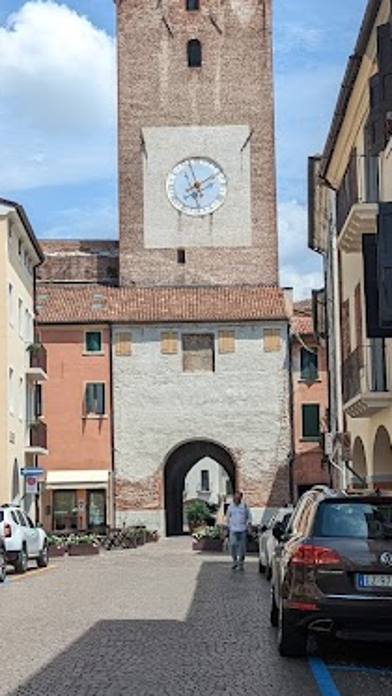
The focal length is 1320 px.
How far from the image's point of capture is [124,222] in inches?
2275

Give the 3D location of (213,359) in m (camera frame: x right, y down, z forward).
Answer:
(0.76, 0.48, 56.03)

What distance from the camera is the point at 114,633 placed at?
14.9 m

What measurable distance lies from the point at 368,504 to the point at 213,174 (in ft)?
154

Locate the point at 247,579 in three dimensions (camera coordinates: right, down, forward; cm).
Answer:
(100, 452, 2563)

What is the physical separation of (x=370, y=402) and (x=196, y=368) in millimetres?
31346

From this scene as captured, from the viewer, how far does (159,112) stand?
58.2 meters

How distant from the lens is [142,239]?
190 ft

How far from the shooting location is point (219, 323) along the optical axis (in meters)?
56.0

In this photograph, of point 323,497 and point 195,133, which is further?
point 195,133

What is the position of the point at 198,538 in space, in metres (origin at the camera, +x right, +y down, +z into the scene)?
(0.09, 6.18, 42.61)

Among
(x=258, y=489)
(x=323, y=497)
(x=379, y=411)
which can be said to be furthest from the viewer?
(x=258, y=489)

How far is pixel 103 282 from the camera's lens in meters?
59.3

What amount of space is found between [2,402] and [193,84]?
68.6 feet

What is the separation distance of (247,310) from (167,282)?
387 centimetres

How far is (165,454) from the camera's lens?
181 feet

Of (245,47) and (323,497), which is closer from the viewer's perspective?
(323,497)

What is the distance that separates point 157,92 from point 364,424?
32.6 metres

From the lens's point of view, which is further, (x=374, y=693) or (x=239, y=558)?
(x=239, y=558)

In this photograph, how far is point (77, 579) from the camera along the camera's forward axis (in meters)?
26.0

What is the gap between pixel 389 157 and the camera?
23.2 meters

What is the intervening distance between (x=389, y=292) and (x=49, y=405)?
38.0 metres

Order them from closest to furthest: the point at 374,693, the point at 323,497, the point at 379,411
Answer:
the point at 374,693 → the point at 323,497 → the point at 379,411
